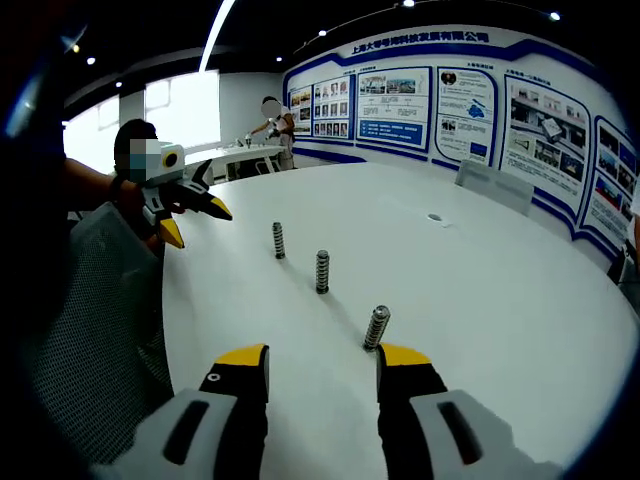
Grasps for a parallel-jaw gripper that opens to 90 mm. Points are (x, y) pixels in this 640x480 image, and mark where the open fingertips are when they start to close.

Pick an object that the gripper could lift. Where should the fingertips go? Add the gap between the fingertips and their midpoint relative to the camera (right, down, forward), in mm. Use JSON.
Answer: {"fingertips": [[268, 250], [288, 234]], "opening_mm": 54, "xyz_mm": [-69, -7, 318]}

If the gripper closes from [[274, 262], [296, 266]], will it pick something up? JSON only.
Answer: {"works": false, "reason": "misses"}

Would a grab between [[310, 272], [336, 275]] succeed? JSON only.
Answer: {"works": true}

